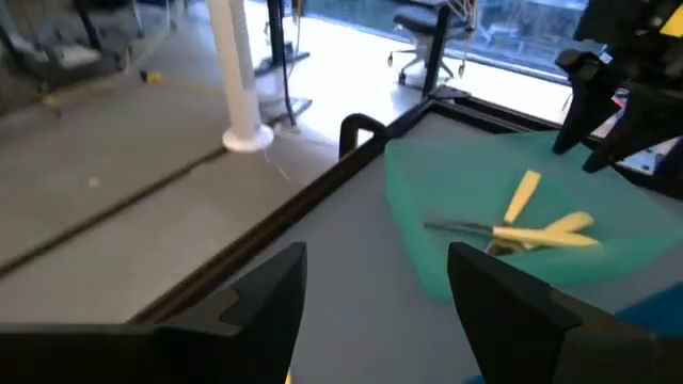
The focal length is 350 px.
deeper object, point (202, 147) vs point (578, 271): point (202, 147)
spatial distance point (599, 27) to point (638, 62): 5.0 centimetres
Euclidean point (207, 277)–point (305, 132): 184.0 centimetres
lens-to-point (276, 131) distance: 208.7 centimetres
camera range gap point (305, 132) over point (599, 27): 180.7 centimetres
